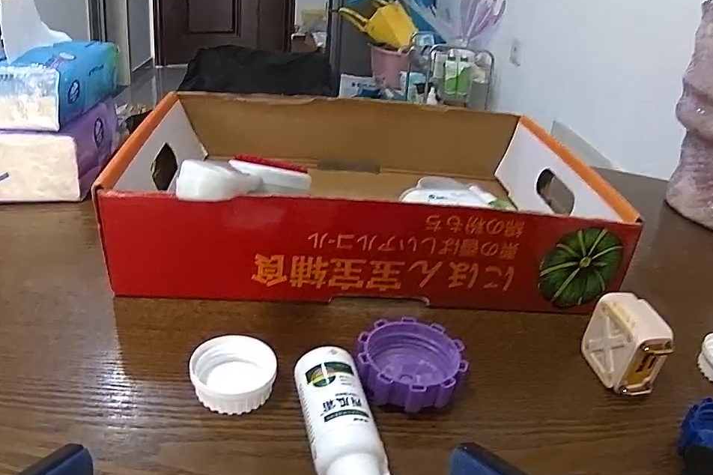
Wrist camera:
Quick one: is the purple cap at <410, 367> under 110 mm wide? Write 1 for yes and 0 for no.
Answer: 1
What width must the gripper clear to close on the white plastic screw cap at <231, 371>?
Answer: About 40 mm.
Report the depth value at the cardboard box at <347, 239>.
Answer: About 298 mm.
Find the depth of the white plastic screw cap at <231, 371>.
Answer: About 263 mm.
